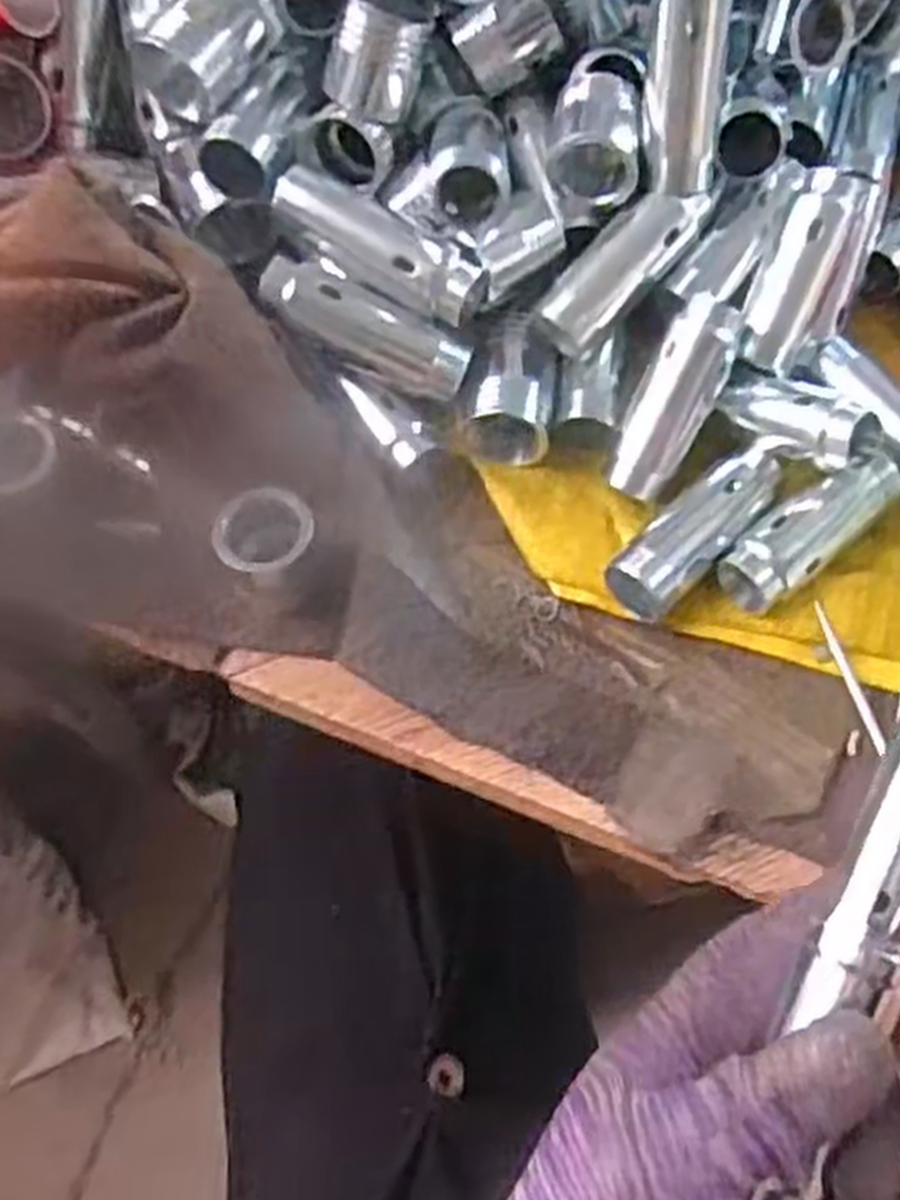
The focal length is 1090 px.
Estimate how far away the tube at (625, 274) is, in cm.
37.2
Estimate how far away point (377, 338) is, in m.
0.353
